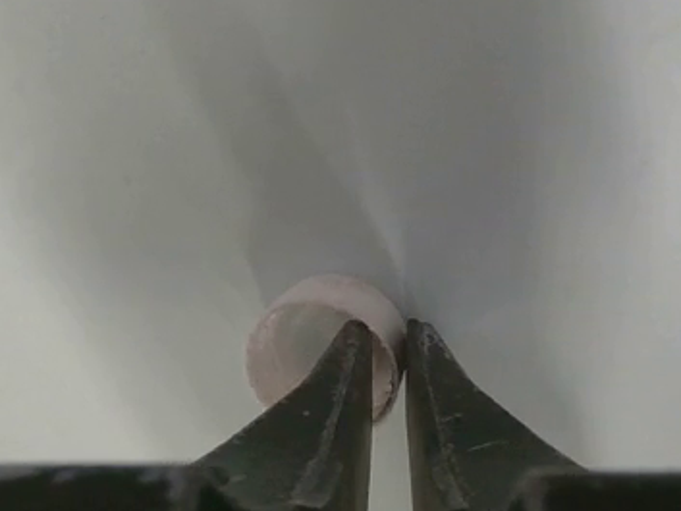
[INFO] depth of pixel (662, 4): 11 centimetres.
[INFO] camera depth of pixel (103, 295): 18 centimetres.
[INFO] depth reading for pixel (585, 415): 15 centimetres.
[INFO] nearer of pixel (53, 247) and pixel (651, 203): Pixel (651, 203).
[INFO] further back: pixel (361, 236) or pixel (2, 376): Pixel (2, 376).
